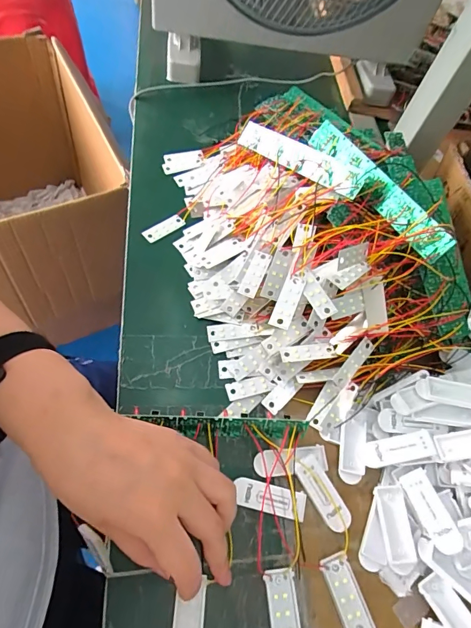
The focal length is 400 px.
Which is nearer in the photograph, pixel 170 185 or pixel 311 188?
pixel 311 188

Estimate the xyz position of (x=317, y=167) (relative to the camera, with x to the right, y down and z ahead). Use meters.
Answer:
(0.076, -0.136, 0.369)

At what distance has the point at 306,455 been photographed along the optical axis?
319 mm

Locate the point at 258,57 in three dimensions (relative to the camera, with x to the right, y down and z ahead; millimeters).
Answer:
(32, -353, 548)

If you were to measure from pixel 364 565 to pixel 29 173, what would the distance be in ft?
4.72

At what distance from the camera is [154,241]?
41.9 centimetres

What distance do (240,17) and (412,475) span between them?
0.58m

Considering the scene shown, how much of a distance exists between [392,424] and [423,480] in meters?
0.04

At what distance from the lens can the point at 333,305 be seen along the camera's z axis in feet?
1.03

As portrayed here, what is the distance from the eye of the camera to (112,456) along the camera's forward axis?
23.9 centimetres

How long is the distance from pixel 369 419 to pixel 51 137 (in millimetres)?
1262

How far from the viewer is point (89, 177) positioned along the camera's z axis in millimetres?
1288

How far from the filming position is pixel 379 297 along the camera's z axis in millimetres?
324

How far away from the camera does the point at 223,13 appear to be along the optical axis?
21.22 inches

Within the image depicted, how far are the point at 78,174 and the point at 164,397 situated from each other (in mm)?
1182

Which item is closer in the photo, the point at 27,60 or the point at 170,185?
the point at 170,185

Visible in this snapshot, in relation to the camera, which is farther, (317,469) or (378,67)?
(378,67)

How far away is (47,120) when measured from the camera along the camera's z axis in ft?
3.81

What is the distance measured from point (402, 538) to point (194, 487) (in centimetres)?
16.7

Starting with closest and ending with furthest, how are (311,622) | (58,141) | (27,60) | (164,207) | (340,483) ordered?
(311,622) < (340,483) < (164,207) < (27,60) < (58,141)

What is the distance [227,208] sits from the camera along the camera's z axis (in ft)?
1.38

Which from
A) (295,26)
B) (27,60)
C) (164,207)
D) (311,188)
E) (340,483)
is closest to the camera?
(340,483)

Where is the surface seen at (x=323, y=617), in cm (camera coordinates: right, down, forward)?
(6.1, 21.1, 27.7)
